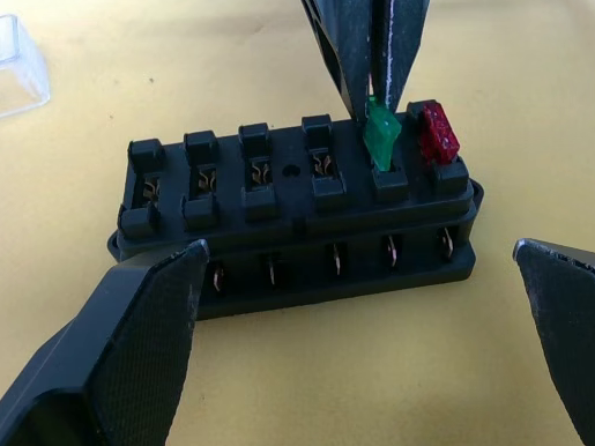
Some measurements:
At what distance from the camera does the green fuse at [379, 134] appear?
That's 107 millimeters.
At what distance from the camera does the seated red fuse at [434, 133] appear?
That's 111 millimeters.
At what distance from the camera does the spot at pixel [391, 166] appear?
That's 112 millimeters.
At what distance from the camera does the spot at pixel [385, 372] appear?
That's 111 millimeters.
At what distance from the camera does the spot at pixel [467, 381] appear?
That's 106 millimeters.
